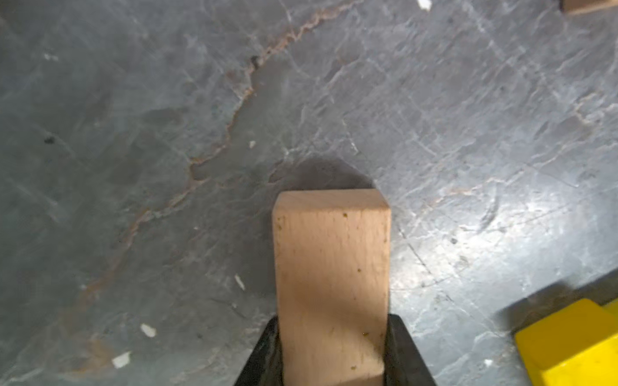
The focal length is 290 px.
Along the camera's viewing axis, pixel (197, 88) is 7.7 centimeters out.
Checking pixel (545, 295) against the tan block seen at (330, 267), the one with less depth is the tan block seen at (330, 267).
The photo places pixel (383, 261) at a depth of 7.5 centimeters.
